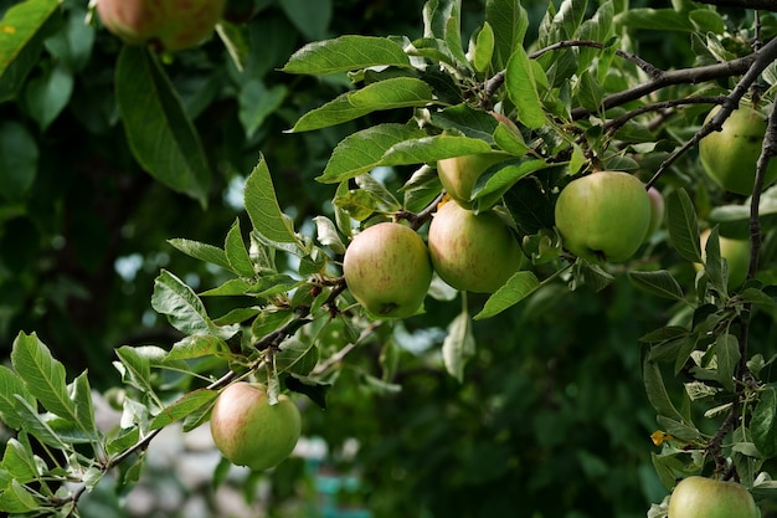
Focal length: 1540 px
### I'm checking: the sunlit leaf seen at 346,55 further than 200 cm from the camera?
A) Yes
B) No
B

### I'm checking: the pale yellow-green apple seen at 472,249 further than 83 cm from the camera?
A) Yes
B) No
A

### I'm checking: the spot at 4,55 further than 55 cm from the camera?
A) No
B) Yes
B

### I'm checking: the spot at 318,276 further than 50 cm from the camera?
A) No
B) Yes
B

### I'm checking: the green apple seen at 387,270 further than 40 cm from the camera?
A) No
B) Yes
B

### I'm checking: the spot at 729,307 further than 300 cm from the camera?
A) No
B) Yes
A

